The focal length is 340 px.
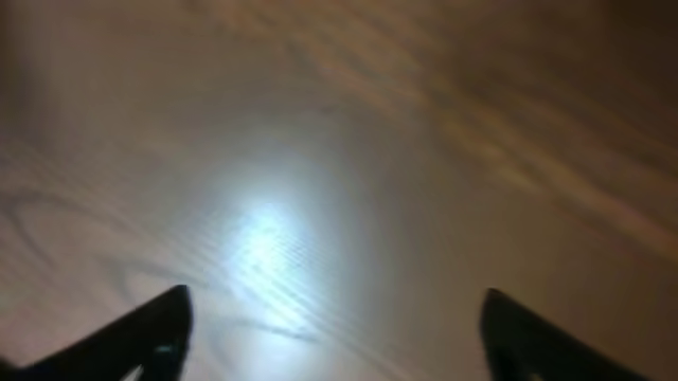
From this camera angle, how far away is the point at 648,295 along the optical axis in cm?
22.5

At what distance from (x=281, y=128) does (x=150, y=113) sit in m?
0.103

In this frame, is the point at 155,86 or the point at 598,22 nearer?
the point at 598,22

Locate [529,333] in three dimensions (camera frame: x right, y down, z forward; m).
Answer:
(0.043, 0.032, 0.075)

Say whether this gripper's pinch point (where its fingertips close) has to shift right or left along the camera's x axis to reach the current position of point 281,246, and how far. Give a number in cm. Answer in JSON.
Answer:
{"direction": "left", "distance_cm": 4.1}

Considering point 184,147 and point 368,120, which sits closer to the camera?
point 368,120

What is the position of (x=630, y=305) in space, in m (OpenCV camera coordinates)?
(0.198, 0.078, 0.228)

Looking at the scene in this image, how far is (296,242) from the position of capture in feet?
0.848

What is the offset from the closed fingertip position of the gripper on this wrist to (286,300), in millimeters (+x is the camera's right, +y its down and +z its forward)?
(-38, 52, 174)

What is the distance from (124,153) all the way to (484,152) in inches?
10.54

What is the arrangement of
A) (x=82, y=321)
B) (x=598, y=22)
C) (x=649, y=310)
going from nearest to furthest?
(x=598, y=22) < (x=649, y=310) < (x=82, y=321)

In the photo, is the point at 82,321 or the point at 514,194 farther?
the point at 82,321

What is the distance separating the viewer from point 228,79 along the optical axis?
24.5cm

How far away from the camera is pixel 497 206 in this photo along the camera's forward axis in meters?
0.231

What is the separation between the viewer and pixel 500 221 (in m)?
0.232

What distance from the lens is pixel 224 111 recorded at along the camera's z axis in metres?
0.249

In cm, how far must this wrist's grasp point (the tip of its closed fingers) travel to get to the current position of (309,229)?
16.1

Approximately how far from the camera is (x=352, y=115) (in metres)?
0.235

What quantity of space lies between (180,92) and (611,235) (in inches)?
12.33

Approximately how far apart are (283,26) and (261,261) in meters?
0.171

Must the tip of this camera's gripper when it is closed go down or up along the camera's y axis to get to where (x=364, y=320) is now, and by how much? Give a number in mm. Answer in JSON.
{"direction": "down", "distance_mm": 65}

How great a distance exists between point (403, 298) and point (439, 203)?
76 millimetres

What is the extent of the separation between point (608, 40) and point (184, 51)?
10.83 inches

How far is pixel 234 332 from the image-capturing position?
11.08 inches

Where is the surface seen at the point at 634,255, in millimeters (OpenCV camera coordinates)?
(195, 44, 222)

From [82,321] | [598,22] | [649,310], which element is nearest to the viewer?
[598,22]

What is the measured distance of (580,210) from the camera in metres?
0.223
